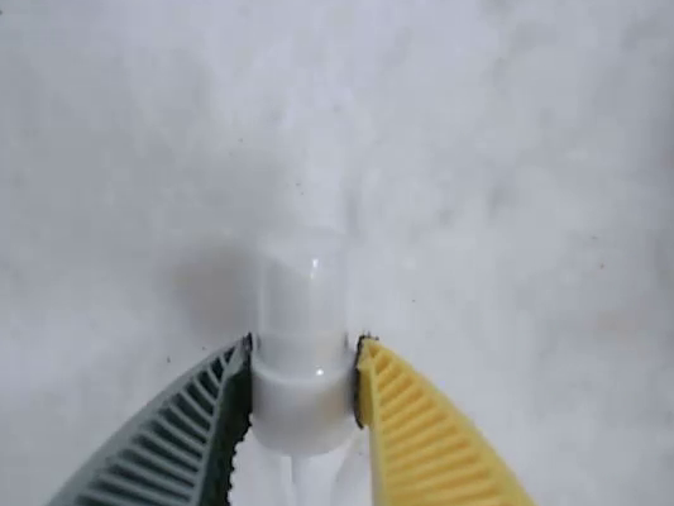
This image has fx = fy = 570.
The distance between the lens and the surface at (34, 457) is 14.4 cm.
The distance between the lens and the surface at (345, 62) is 14.1 cm.
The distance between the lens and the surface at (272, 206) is 14.3 cm.
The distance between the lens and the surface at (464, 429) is 10.0 cm.
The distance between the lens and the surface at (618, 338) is 15.0 cm.
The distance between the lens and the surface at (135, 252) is 14.2 cm.
